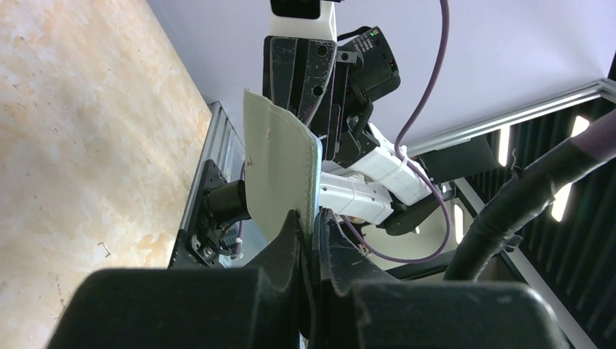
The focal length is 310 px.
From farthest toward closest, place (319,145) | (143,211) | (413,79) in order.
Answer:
(413,79), (143,211), (319,145)

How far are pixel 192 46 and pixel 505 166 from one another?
13.632ft

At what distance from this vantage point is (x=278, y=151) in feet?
0.518

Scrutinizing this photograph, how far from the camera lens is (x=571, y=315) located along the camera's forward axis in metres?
3.338

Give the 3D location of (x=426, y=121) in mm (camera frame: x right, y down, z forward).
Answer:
(294, -139, 815)

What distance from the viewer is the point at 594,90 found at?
0.784m

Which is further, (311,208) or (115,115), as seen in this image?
(115,115)

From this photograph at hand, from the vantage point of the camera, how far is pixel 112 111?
0.353 meters

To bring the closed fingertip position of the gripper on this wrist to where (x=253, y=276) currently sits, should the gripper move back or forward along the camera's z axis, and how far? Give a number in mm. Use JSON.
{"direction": "back", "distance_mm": 114}

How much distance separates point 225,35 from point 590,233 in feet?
11.347

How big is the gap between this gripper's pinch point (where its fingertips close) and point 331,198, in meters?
0.344

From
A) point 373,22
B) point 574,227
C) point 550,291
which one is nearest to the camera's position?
point 373,22

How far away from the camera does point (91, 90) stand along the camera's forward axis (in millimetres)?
331

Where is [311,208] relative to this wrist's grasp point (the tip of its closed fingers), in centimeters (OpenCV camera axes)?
(0.0, -0.6, -2.7)

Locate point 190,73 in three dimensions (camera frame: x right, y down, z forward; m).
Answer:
(-0.261, -0.216, 0.665)

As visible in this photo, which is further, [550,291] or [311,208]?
[550,291]

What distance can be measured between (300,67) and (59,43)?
0.251m

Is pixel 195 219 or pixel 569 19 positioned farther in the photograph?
pixel 569 19

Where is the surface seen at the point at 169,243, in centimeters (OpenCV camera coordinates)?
(-17.6, 8.5, 38.3)

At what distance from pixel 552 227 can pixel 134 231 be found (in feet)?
13.253

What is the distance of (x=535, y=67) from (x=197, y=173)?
797 mm

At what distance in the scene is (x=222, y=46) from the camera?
2.106ft

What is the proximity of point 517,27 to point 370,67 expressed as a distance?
0.563m

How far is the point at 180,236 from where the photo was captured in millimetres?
407

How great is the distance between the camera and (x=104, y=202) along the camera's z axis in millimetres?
301

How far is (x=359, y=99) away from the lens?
35.4cm

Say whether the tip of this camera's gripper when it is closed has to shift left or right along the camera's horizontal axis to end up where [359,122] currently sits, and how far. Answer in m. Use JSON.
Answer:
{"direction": "right", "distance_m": 0.057}
